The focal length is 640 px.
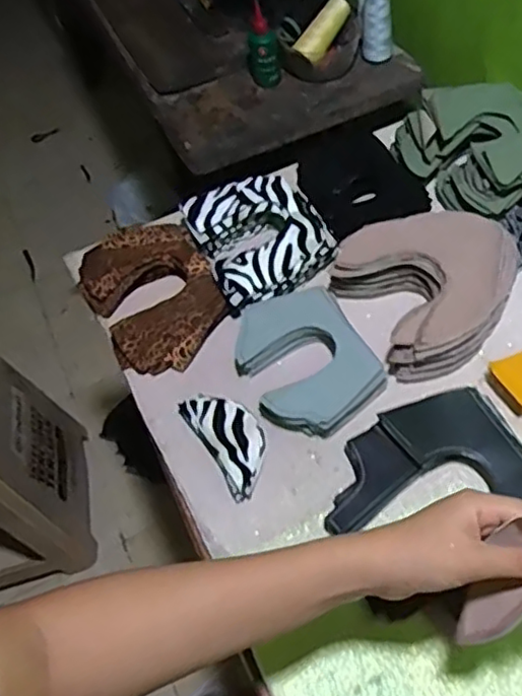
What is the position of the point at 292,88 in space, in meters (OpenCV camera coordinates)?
(0.051, -0.379, 0.924)

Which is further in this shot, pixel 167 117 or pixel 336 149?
pixel 167 117

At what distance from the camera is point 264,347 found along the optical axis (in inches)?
26.00

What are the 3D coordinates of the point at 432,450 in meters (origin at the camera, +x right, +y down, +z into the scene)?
(0.157, 0.093, 0.569)

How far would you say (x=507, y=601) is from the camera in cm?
38.4

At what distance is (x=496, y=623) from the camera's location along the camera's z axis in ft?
1.273

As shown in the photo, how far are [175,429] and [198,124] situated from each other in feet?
1.580

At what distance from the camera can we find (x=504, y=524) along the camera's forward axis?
1.249ft

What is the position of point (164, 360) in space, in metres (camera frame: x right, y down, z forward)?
(-0.096, 0.012, 0.693)

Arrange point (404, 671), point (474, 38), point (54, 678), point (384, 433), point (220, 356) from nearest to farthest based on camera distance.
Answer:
point (54, 678) < point (404, 671) < point (384, 433) < point (220, 356) < point (474, 38)

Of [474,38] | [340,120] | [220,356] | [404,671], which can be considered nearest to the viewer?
[404,671]

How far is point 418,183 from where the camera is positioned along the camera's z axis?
2.533ft

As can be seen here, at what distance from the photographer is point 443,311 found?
0.615 m

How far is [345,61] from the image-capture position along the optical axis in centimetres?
91.6

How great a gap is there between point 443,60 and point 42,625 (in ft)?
2.934

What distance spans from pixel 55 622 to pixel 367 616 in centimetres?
26.2

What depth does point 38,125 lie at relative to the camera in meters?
1.994

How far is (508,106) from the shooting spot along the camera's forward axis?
2.446 feet

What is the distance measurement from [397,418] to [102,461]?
101.7 cm

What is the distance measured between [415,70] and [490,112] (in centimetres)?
22.7

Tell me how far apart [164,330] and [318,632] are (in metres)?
0.339

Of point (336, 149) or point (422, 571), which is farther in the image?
point (336, 149)

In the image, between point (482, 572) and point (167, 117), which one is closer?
point (482, 572)
